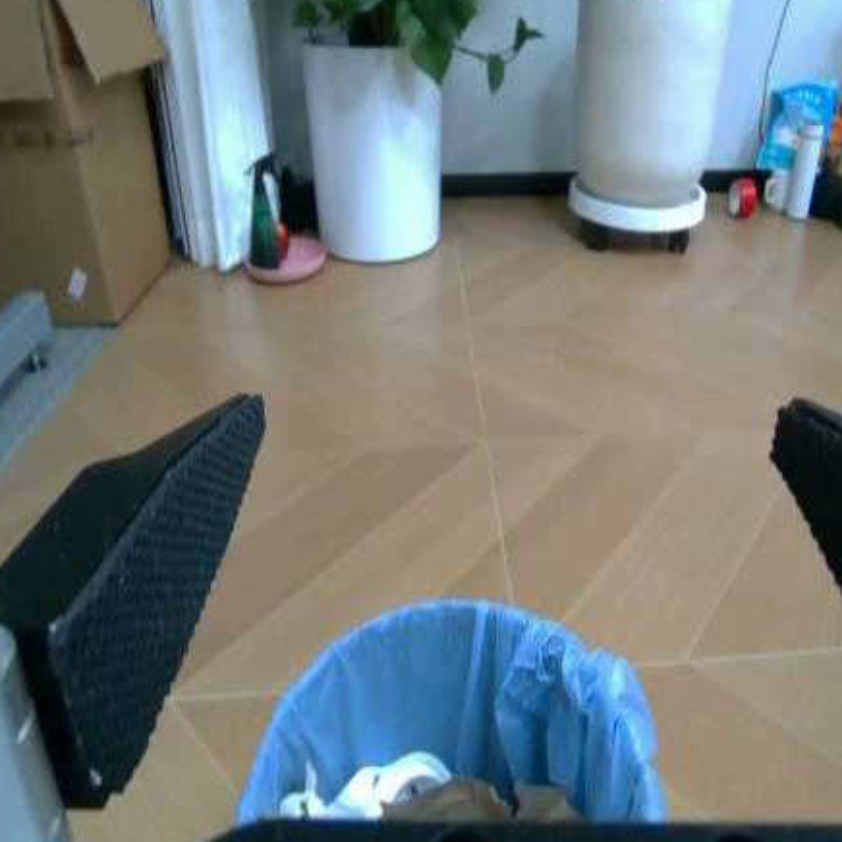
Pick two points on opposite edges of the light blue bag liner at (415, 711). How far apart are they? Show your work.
Physical span: about 26.5 cm
Edges: (276, 713), (648, 709)
Span in pixels = sqrt((648 - 276)^2 + (713 - 709)^2) = 372 px
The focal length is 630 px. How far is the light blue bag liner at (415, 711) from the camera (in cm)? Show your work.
Distance = focal length * physical span / span in pixels = 630 * 26.5 / 372 = 44.9 cm
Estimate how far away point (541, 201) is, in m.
2.129
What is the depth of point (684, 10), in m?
1.518
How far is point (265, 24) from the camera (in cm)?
168.9
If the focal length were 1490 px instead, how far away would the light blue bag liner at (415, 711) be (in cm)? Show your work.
Distance = focal length * physical span / span in pixels = 1490 * 26.5 / 372 = 106.1 cm
